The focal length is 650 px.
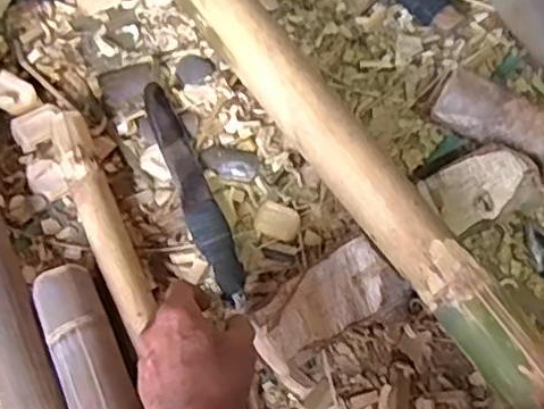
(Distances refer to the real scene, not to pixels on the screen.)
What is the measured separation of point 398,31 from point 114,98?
340 mm

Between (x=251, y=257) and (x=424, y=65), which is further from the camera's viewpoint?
(x=424, y=65)

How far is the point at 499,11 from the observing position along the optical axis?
2.510 feet

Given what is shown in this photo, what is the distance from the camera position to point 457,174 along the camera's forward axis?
25.92 inches

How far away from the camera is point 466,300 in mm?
555

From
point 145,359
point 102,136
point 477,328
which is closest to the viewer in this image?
point 145,359

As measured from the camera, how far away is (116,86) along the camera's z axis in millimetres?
730

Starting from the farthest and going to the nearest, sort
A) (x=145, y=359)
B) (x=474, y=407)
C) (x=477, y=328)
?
(x=474, y=407) → (x=477, y=328) → (x=145, y=359)

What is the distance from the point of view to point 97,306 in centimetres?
58.9

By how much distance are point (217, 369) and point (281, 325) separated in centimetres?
13.7

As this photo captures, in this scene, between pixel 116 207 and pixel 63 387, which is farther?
pixel 116 207

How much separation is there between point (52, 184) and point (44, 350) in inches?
7.38

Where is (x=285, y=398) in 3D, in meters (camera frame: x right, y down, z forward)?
(0.013, 0.181, 0.607)

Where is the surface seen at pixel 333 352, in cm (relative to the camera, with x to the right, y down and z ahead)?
(5.9, 14.3, 62.7)

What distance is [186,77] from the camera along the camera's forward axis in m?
0.73

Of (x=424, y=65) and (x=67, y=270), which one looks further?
(x=424, y=65)

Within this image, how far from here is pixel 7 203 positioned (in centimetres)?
67.2

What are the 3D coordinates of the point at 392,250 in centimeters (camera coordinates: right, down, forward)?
(10.9, 4.2, 58.6)

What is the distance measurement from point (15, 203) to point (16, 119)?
97 millimetres

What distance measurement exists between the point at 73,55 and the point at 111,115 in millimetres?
90

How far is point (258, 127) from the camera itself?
0.71 meters

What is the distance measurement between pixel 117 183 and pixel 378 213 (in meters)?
0.28

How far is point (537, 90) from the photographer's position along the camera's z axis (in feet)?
2.47
